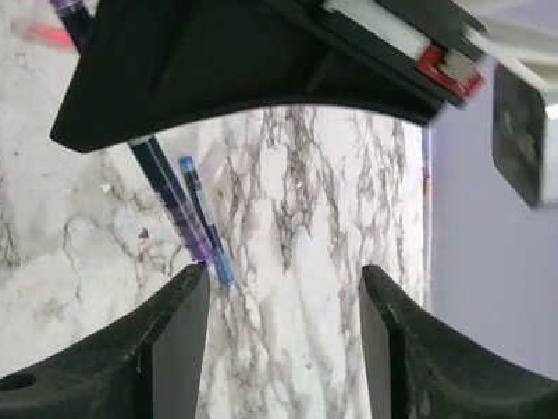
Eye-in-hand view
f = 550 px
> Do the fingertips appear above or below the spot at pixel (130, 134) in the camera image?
below
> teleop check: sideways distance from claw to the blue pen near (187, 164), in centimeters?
8.8cm to the left
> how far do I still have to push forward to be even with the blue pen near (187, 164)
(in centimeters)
around 22.0cm
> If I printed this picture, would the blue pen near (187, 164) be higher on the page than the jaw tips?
yes
